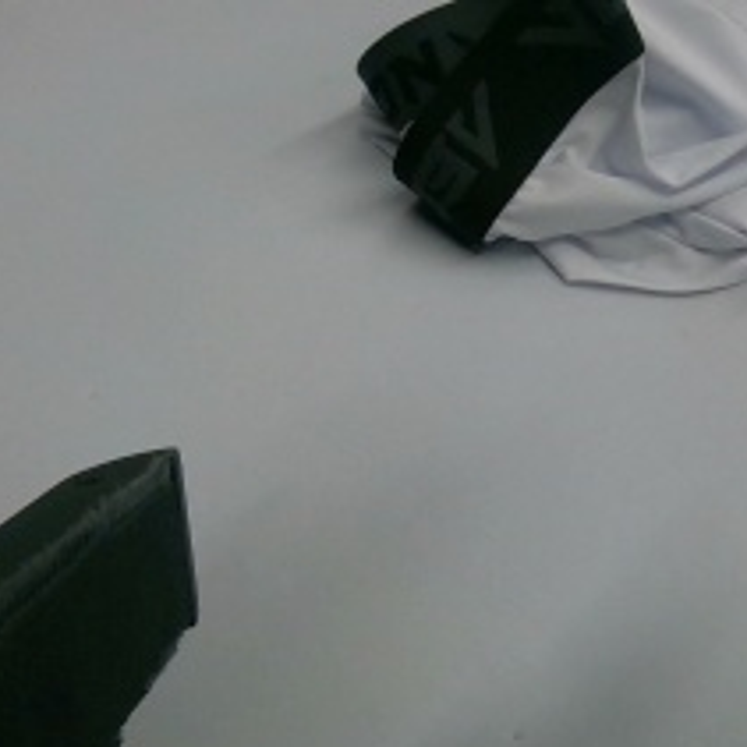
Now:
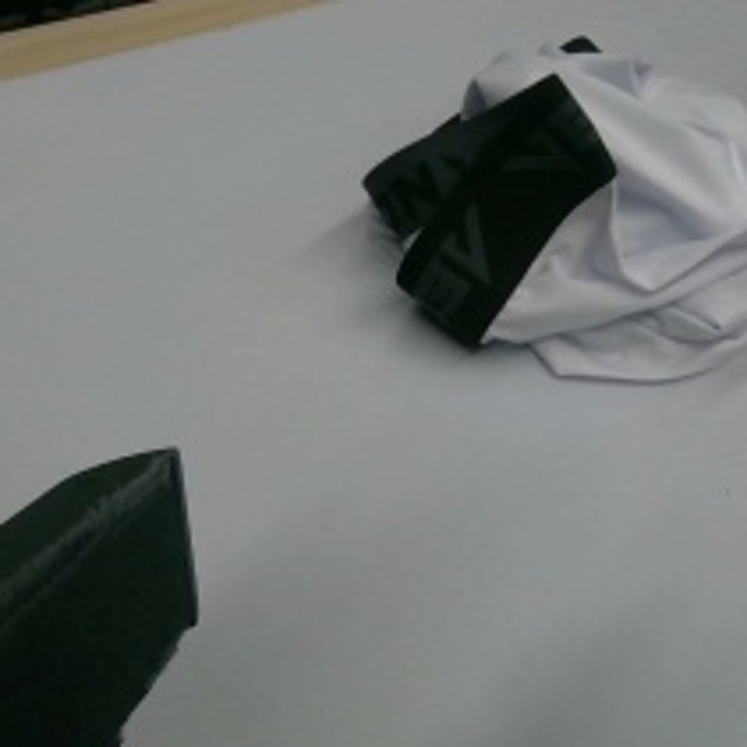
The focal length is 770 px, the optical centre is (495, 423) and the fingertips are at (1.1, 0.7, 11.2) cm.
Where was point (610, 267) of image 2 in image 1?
[630, 162]
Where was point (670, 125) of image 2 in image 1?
[702, 9]
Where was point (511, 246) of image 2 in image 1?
[524, 128]
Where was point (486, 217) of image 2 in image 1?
[496, 95]
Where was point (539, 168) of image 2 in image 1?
[558, 42]
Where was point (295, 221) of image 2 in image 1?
[280, 114]
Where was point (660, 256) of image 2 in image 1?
[683, 155]
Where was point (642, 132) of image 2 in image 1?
[670, 17]
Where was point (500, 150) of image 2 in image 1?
[516, 21]
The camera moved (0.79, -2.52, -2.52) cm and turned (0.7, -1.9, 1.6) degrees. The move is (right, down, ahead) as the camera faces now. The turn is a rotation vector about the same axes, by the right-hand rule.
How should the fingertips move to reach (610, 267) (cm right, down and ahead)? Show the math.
Same point in image 1: (630, 162)
Lens distortion: small
Corrected for the turn = (630, 162) rotated by (-0.7, 1.9, -1.6) degrees = (649, 167)
Shift in y = 167 - 267 = -100 px
Pixels from centre = 167 - 423 = -256 px
Depth = (focal length * move down - pixels from centre * move ahead) / shift = (770 * (-2.52) - (-256) * (-2.52)) / (-100) = (-1940.4 - 645.12) / (-100) = -2585.52 / (-100) = 25.9 cm
Right of the camera = (x - centre x) * depth / focal length = (610 - 495) * 25.9 / 770 = 3.9 cm
Down from the camera = (y - centre y) * depth / focal length = (267 - 423) * 25.9 / 770 = -5.2 cm
From the fingertips = (right, down, depth) - fingertips = (3.9, -5.2, 25.9) - (1.1, 0.7, 11.2) = (2.8, -5.9, 14.7) cm
Would the fingertips close on that exact spot? no
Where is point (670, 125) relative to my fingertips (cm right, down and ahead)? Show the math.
Same point in image 1: (702, 9)
Lens distortion: small
Corrected for the turn = (702, 9) rotated by (-0.7, 1.9, -1.6) degrees = (717, 11)
Shift in y = 11 - 125 = -114 px
Pixels from centre = 11 - 423 = -412 px
Depth = (focal length * move down - pixels from centre * move ahead) / shift = (770 * (-2.52) - (-412) * (-2.52)) / (-114) = (-1940.4 - 1038.24) / (-114) = -2978.64 / (-114) = 26.1 cm
Right of the camera = (x - centre x) * depth / focal length = (670 - 495) * 26.1 / 770 = 5.9 cm
Down from the camera = (y - centre y) * depth / focal length = (125 - 423) * 26.1 / 770 = -10.1 cm
From the fingertips = (right, down, depth) - fingertips = (5.9, -10.1, 26.1) - (1.1, 0.7, 11.2) = (4.8, -10.8, 14.9) cm
Would the fingertips close on that exact spot? no
